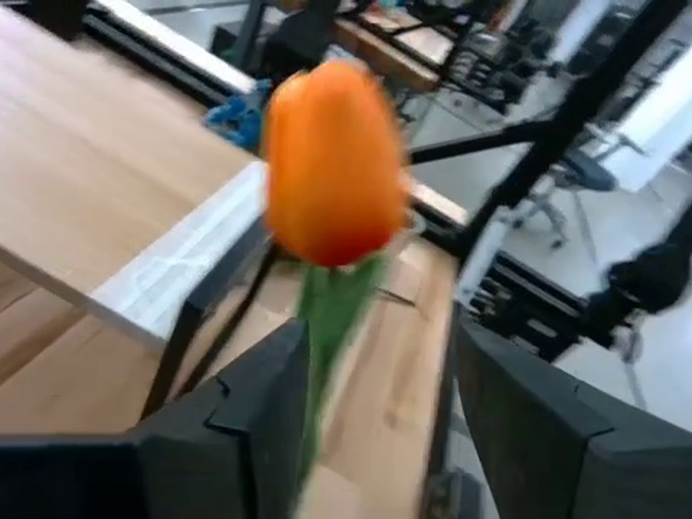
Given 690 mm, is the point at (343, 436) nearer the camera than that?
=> yes
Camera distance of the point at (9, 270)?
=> about 37.1 cm
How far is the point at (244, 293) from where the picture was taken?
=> about 47.2 cm
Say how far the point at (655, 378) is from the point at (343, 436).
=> about 267.5 cm
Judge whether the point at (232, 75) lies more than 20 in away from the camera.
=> yes
